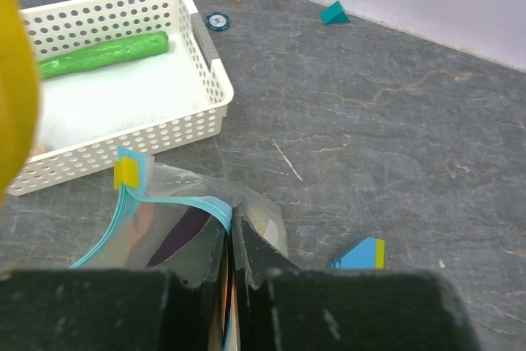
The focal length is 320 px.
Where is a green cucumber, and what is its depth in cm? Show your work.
Position in the image: (137, 47)
Edge pixels: (101, 42), (106, 65)
Size in pixels = sqrt((106 - 101)**2 + (65 - 42)**2) = 24 px
Real size ~ 3.2 cm
Depth = focal length * real size / size in pixels = 320 * 3.2 / 24 = 42.7 cm
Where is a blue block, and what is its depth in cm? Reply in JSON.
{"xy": [333, 14], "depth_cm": 51.9}
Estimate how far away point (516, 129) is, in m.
0.477
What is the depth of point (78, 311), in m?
0.031
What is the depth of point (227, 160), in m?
0.419
